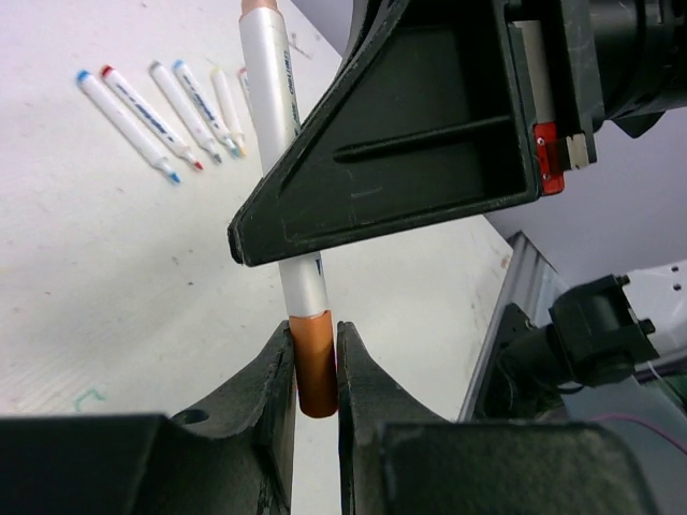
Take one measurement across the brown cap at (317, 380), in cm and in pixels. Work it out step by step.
Actual size ~ 3.0 cm
Opposite edges: (310, 317), (322, 417)
Size in the image = sqrt((322 - 310)**2 + (417 - 317)**2) = 101 px
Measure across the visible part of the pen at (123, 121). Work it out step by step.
Actual size ~ 11.7 cm
Opposite edges: (79, 72), (180, 183)
Size in the image = sqrt((180 - 79)**2 + (183 - 72)**2) = 150 px
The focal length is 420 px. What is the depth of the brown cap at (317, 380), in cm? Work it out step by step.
Distance from the camera = focal length * actual size / size in the image = 420 * 3.0 / 101 = 12.5 cm
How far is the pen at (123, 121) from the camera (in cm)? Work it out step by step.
Distance from the camera = focal length * actual size / size in the image = 420 * 11.7 / 150 = 32.8 cm
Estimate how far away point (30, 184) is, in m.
0.264
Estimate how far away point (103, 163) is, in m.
0.302
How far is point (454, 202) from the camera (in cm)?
11.7
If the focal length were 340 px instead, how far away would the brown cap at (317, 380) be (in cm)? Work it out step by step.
Distance from the camera = focal length * actual size / size in the image = 340 * 3.0 / 101 = 10.1 cm
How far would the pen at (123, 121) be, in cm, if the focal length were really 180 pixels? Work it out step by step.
Distance from the camera = focal length * actual size / size in the image = 180 * 11.7 / 150 = 14.0 cm
